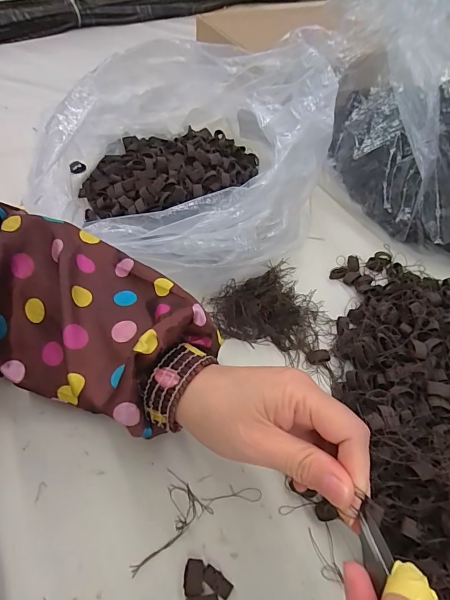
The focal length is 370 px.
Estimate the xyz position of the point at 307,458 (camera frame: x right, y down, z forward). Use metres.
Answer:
(0.043, 0.083, 0.195)

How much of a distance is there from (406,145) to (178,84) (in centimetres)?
28.2

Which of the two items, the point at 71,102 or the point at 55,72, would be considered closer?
the point at 71,102

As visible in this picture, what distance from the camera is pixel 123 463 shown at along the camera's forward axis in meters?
0.280

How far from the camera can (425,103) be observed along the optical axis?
1.383ft

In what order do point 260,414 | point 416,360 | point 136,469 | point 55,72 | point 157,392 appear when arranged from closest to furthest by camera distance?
point 260,414 < point 157,392 < point 136,469 < point 416,360 < point 55,72

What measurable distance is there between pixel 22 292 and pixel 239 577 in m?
0.248

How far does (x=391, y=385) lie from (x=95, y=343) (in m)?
0.232

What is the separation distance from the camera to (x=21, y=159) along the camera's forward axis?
0.506m

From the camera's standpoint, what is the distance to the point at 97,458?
27.9 cm

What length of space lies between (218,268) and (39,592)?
10.34 inches

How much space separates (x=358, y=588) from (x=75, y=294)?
0.231 metres

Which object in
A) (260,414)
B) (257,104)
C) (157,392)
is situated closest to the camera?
(260,414)

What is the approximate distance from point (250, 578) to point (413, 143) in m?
0.449

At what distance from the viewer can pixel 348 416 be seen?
0.640ft

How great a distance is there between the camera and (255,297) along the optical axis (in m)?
0.352

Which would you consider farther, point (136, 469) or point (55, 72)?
point (55, 72)

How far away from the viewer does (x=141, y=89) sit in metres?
0.452

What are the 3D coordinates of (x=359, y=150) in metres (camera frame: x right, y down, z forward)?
(0.163, -0.182, 0.462)

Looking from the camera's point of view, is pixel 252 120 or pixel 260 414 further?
pixel 252 120

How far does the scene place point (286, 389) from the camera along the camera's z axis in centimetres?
20.3

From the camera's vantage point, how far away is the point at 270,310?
0.349m

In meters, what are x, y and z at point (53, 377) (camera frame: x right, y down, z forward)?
(-0.126, 0.057, 0.273)
